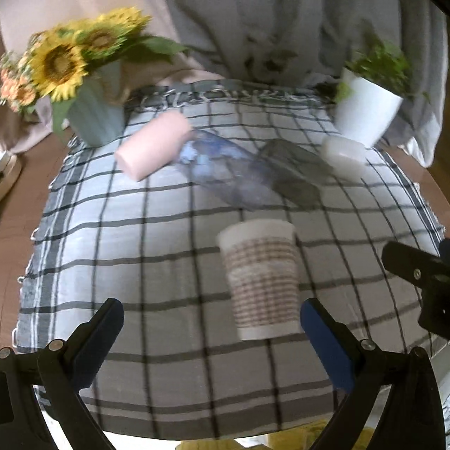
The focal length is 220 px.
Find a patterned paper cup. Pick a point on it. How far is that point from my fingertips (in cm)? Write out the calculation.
Where the fingertips would meet: at (211, 294), depth ≈ 13.1 cm
Patterned paper cup: at (258, 251), depth ≈ 16.5 cm
Forward = object depth - fingertip depth = 16.5 - 13.1 = 3.4 cm
Right of the fingertips ≈ 3.7 cm
Down from the fingertips ≈ -2.5 cm
Total distance = √(forward² + right² + down²) = √(3.4² + 3.7² + (-2.5)²) = 5.6 cm
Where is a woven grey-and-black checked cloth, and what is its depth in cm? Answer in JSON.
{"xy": [178, 375], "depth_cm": 17.0}
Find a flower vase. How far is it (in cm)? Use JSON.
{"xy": [96, 116], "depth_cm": 29.6}
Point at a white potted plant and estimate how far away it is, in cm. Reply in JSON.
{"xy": [361, 100], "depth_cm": 27.3}
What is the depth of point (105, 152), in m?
0.34
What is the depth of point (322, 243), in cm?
23.7
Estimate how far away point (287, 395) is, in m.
0.15
